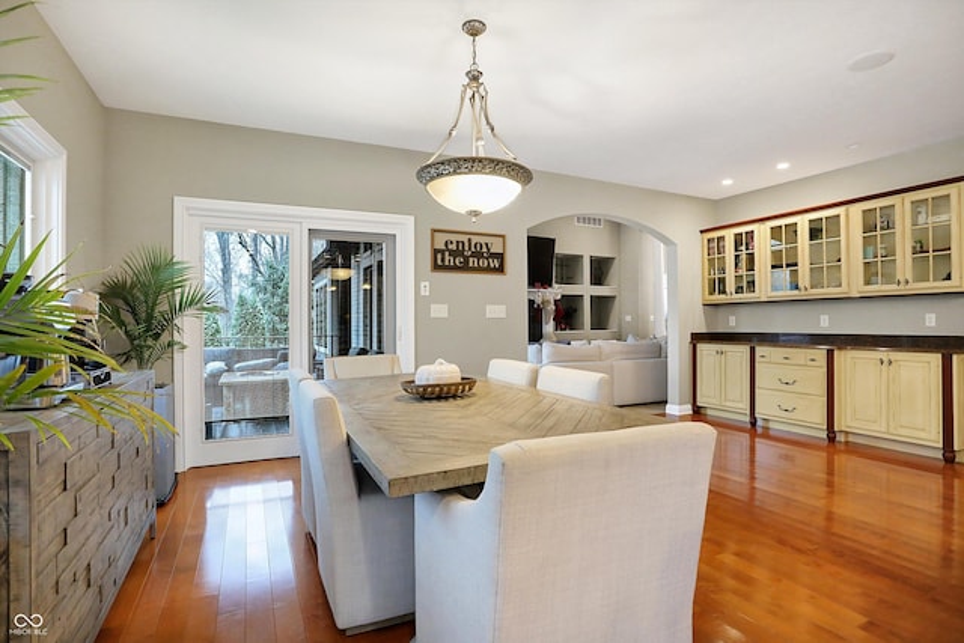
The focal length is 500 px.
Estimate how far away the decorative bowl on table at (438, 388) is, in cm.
223.0
